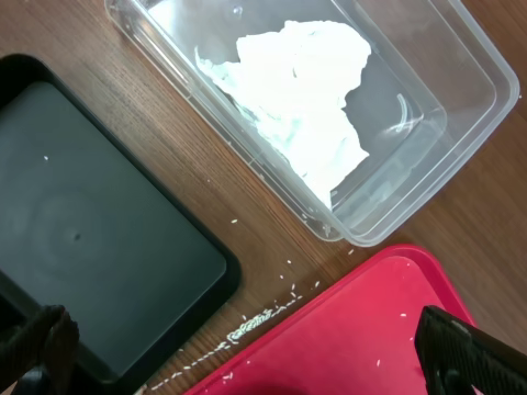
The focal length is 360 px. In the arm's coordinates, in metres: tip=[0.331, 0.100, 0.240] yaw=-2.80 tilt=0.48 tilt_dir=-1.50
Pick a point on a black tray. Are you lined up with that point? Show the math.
Black tray: at (40, 221)
Spot straight below the gripper: (209, 234)
Offset right in the image ≈ -0.153 m
Offset up in the image ≈ 0.013 m
Image right, in the arm's axes = (cos(yaw), sin(yaw)) = (cos(-2.80), sin(-2.80)) = (-0.942, -0.335)
Image up, in the arm's axes = (-sin(yaw), cos(yaw)) = (0.335, -0.942)
Move = offset right * image right + offset up * image up = -0.153 * (-0.942, -0.335) + 0.013 * (0.335, -0.942) = (0.148, 0.039) m
Goal = tip + move = (0.331, 0.100) + (0.148, 0.039) = (0.479, 0.139) m
Length of the move = sqrt(0.148^2 + 0.039^2) = 0.153 m
Lined up (within 0.02 m)? 0.153 >= 0.02, so no
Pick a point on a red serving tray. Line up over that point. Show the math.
Red serving tray: at (337, 350)
Spot straight below the gripper: (209, 234)
Offset right in the image ≈ 0.131 m
Offset up in the image ≈ -0.120 m
Image right, in the arm's axes = (cos(yaw), sin(yaw)) = (cos(-2.80), sin(-2.80)) = (-0.942, -0.335)
Image up, in the arm's axes = (-sin(yaw), cos(yaw)) = (0.335, -0.942)
Move = offset right * image right + offset up * image up = 0.131 * (-0.942, -0.335) + (-0.120) * (0.335, -0.942) = (-0.164, 0.069) m
Goal = tip + move = (0.331, 0.100) + (-0.164, 0.069) = (0.167, 0.169) m
Length of the move = sqrt((-0.164)^2 + 0.069^2) = 0.178 m
Lined up before moving (within 0.02 m)? 0.178 >= 0.02, so no
